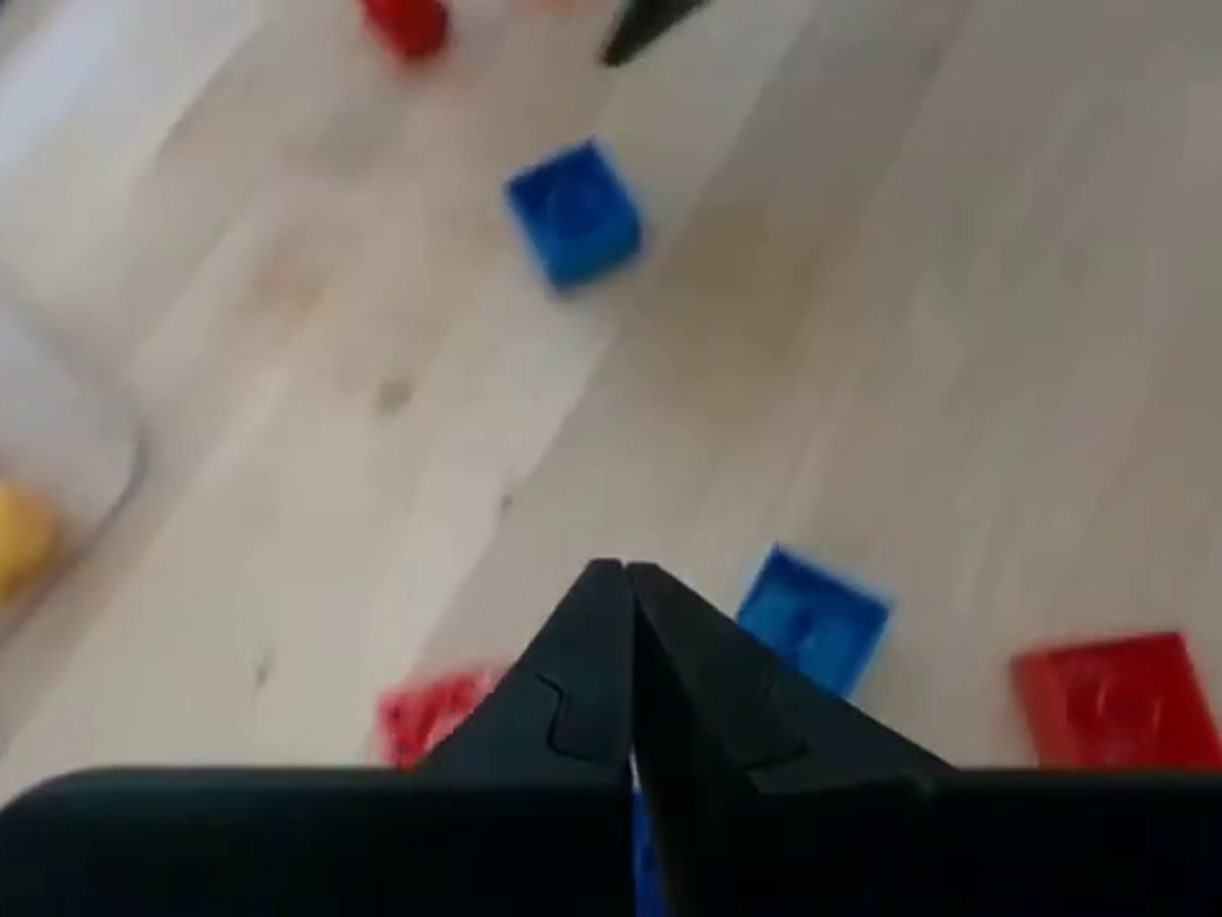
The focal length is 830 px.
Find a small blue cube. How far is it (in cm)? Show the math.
Location: (566, 194)
Edge pixels: (551, 161), (605, 271)
Apparent size = sqrt((605 - 551)**2 + (271 - 161)**2) = 123 px
Real size ~ 3.7 cm
Distance from the camera = focal length * real size / apparent size = 830 * 3.7 / 123 = 25.0 cm
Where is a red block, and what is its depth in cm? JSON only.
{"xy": [1113, 704], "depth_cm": 18.7}
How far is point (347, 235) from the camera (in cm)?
27.8
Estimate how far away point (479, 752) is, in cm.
6.0
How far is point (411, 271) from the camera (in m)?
0.270
